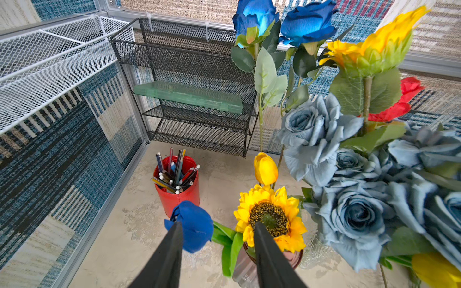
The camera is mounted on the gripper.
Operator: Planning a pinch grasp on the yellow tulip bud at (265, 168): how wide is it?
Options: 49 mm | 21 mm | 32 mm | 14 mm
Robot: 32 mm
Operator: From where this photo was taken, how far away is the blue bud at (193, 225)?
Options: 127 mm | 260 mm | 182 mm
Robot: 127 mm
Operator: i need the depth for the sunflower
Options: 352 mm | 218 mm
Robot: 218 mm
